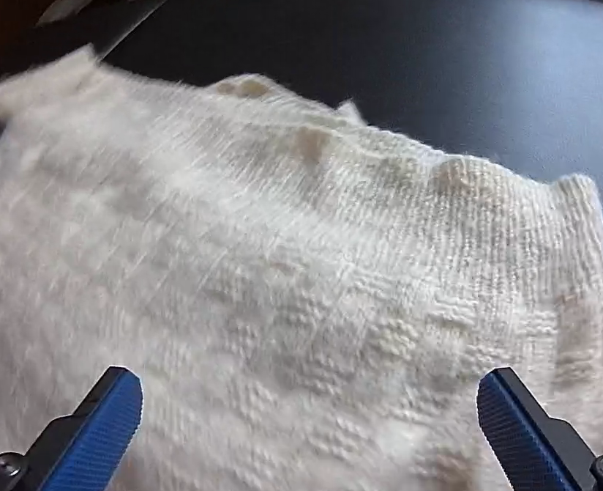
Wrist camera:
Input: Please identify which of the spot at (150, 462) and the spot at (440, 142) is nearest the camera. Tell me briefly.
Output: The spot at (150, 462) is closer to the camera.
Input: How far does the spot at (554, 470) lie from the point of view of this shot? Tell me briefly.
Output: I'd estimate 0.071 metres.
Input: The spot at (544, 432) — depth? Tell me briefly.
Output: Estimated at 0.081 metres.
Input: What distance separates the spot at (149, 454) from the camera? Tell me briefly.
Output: 0.172 metres or so.
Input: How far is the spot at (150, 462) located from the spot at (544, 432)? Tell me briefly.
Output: Approximately 0.156 metres.
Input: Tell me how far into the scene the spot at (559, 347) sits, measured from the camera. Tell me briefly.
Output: Maybe 0.165 metres.
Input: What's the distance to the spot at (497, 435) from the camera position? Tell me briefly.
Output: I'd estimate 0.100 metres.
